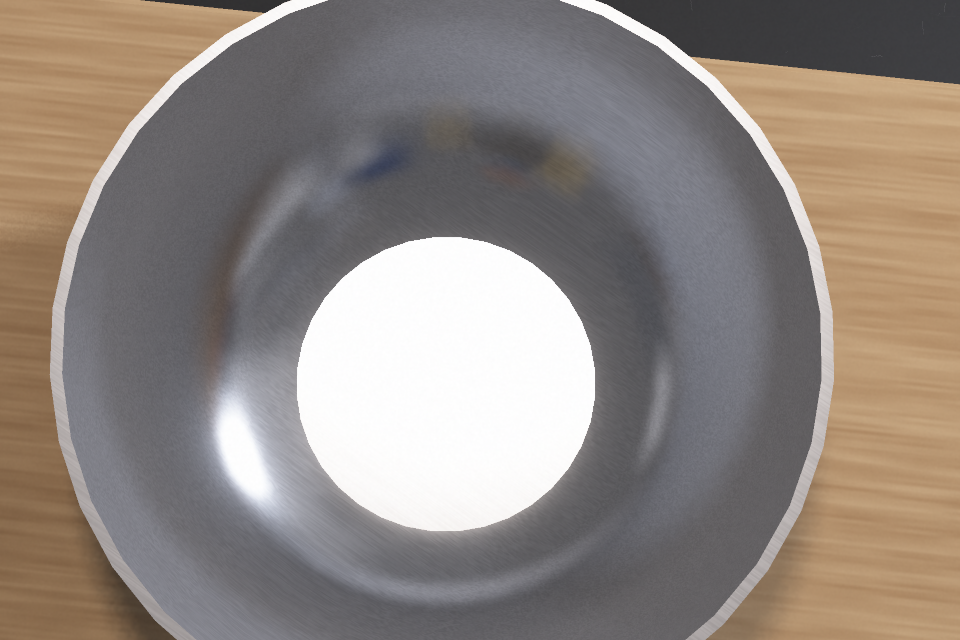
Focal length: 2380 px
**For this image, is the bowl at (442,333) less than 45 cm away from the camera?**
nope

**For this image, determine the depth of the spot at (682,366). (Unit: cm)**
As far as I can tell, the spot at (682,366) is 62.1 cm from the camera.

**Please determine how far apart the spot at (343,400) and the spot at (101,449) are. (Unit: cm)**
Straight-line distance, the spot at (343,400) to the spot at (101,449): 7.4 cm.

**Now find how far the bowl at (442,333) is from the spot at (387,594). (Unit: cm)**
The spot at (387,594) and the bowl at (442,333) are 7.2 cm apart.

